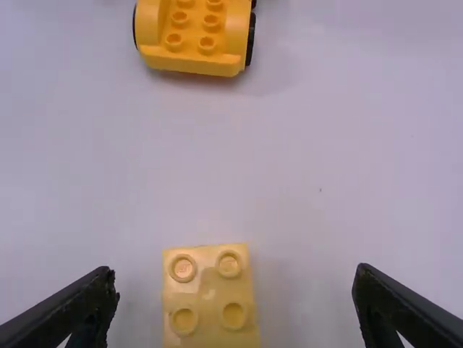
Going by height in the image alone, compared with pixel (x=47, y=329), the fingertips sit higher.
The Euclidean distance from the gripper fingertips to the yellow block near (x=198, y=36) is 11.6 centimeters.
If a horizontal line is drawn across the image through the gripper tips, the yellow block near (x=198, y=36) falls above it.
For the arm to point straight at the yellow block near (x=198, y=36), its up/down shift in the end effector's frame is 7.4 centimeters up.
